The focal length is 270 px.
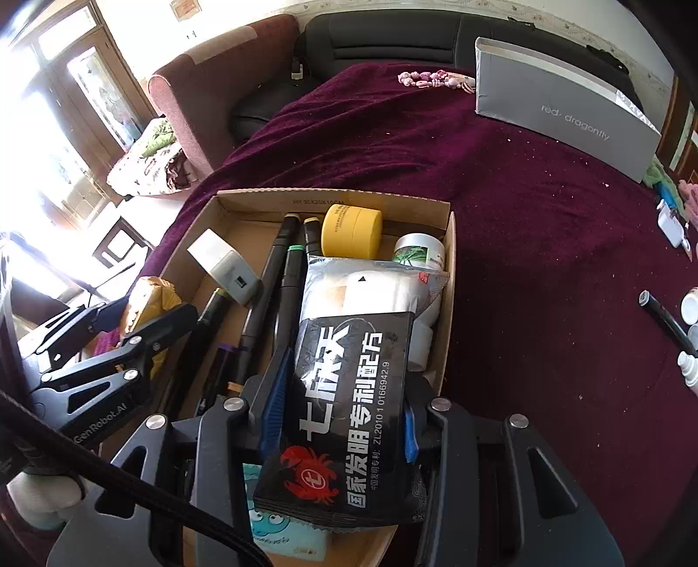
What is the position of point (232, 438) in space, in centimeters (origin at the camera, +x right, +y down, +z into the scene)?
(-2.9, 4.2, 6.2)

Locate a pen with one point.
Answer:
(668, 319)

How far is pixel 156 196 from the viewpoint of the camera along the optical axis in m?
1.657

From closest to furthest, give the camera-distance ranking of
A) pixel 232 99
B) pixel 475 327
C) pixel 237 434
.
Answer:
pixel 237 434 < pixel 475 327 < pixel 232 99

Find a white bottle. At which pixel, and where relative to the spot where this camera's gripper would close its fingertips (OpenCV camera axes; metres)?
(421,253), offset (0.048, -0.055, 0.018)

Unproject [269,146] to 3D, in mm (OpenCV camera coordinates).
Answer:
(-75, -158, 267)

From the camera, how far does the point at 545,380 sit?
0.413ft

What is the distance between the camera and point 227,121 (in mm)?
1016

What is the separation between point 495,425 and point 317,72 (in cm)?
152.7

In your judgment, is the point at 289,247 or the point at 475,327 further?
the point at 289,247

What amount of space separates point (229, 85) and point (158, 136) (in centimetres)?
101.2

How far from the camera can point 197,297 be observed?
20.8 cm

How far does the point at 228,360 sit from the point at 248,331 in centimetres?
2.4

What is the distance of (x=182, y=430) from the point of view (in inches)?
2.59

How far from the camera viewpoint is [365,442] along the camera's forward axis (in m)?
0.078

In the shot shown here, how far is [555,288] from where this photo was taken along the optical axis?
0.151 m

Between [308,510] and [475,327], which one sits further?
[475,327]

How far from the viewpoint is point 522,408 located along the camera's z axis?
12.3cm

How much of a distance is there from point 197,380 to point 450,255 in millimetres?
188
